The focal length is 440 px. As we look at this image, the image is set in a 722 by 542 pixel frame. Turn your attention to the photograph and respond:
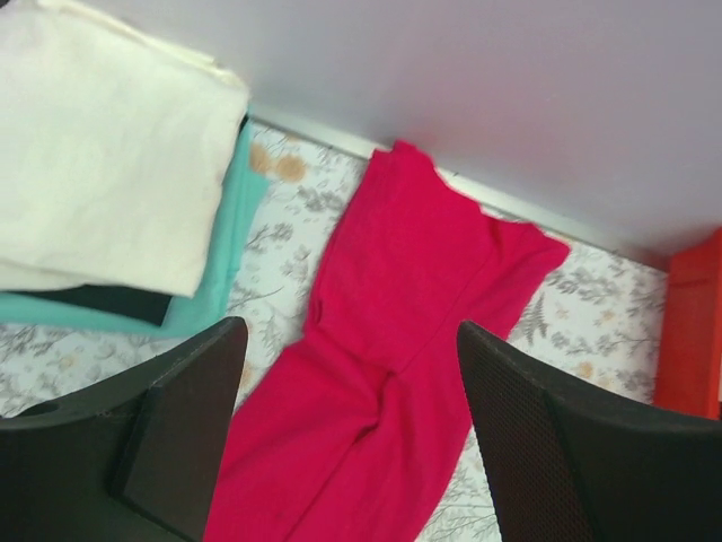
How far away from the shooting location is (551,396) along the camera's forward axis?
83 mm

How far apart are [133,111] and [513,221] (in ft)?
1.24

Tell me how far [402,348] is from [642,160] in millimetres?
276

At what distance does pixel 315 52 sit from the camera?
370 mm

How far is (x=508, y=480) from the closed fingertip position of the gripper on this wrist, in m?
0.07

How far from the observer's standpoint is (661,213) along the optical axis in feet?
1.53

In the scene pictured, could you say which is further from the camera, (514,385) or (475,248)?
(475,248)

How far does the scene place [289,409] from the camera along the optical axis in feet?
1.30

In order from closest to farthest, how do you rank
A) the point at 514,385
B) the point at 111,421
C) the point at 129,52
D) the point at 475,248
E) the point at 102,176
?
the point at 111,421
the point at 514,385
the point at 102,176
the point at 129,52
the point at 475,248

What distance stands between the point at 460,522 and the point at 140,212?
398 millimetres

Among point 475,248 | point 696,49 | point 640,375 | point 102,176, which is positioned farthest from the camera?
point 640,375

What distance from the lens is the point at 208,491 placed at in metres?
0.12

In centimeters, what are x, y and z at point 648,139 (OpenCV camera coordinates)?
(24.9, -11.4, 36.8)

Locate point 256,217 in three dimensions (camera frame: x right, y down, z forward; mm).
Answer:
(-91, -55, 421)

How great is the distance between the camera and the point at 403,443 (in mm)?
409

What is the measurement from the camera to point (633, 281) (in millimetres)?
511

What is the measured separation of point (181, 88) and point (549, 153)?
13.46 inches

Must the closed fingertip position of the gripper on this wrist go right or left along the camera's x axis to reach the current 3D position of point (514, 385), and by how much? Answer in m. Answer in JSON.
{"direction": "right", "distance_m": 0.037}

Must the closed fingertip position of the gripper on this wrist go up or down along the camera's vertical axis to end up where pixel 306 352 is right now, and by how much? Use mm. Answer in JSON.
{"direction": "down", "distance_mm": 53}

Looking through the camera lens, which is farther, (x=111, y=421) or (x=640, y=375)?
(x=640, y=375)

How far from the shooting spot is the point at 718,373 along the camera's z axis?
0.42 m

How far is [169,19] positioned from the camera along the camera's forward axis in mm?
376

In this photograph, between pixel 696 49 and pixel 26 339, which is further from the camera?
pixel 26 339

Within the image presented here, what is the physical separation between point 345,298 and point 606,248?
32.2cm

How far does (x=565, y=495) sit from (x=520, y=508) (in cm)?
2.3

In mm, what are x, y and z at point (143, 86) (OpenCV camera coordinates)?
(-176, -160, 371)

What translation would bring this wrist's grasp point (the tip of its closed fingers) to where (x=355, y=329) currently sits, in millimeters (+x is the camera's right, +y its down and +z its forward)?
(5, 32, 262)
